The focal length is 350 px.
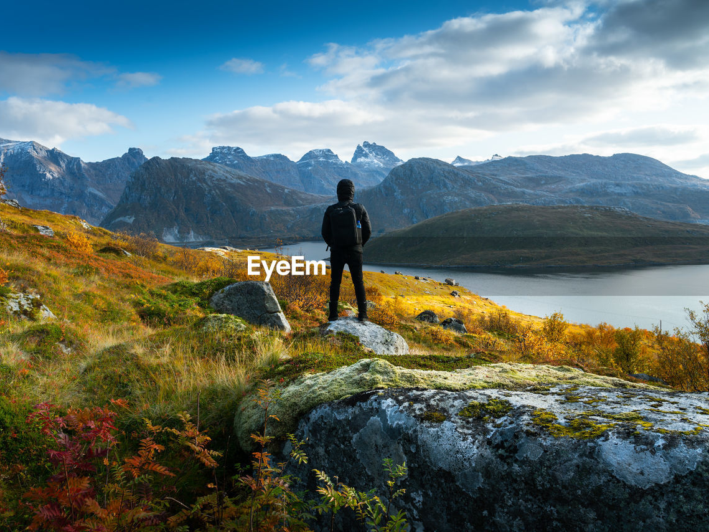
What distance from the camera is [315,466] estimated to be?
9.55 feet

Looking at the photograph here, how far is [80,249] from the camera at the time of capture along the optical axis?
17438mm

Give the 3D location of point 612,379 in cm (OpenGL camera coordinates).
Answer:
(287, -126, -399)

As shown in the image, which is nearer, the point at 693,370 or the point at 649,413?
the point at 649,413

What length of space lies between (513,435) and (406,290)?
201ft

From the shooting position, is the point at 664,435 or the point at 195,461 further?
the point at 195,461

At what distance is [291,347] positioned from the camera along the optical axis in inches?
233

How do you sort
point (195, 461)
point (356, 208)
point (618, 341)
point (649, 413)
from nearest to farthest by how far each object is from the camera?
1. point (649, 413)
2. point (195, 461)
3. point (356, 208)
4. point (618, 341)

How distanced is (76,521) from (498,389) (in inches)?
124

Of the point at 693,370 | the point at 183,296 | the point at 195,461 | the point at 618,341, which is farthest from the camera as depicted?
the point at 618,341

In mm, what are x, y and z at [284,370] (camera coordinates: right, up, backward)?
(-877, -1306, -4369)

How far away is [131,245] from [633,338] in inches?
1478

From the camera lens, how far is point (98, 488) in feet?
8.73

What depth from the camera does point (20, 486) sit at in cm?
305

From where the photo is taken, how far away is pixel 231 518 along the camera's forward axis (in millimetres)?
2411

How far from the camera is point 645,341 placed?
40.5 meters

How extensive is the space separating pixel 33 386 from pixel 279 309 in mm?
6072

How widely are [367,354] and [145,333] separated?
5.33m

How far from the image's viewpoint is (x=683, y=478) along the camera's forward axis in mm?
1761

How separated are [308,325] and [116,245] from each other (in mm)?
22168

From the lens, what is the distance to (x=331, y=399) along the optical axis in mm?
3194

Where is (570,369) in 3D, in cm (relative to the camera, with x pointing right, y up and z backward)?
(270, -131, -449)

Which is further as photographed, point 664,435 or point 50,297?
point 50,297
